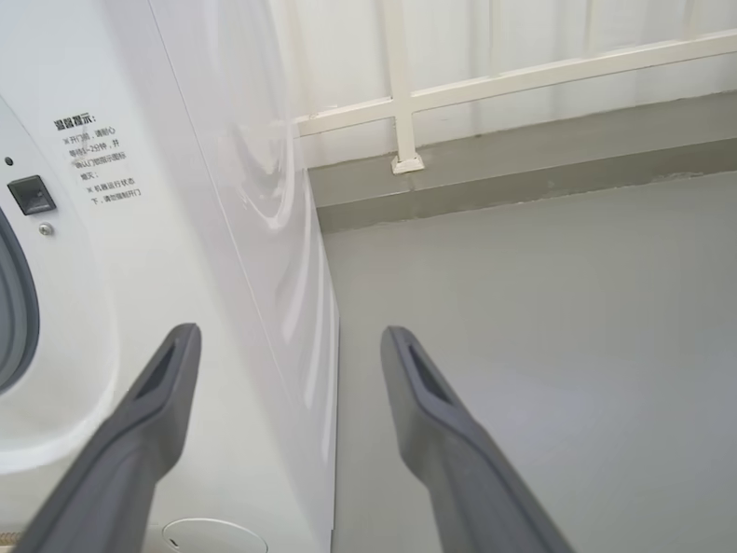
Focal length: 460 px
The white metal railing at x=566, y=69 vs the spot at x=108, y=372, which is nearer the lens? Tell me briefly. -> The spot at x=108, y=372.
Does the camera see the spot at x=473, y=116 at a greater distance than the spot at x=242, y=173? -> yes
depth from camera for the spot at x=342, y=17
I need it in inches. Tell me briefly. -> 30.8in.
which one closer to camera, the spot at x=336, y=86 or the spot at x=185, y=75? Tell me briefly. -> the spot at x=185, y=75
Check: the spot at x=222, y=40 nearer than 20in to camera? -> yes
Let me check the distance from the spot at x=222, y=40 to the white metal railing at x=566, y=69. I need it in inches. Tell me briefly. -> Close to 29.7in.
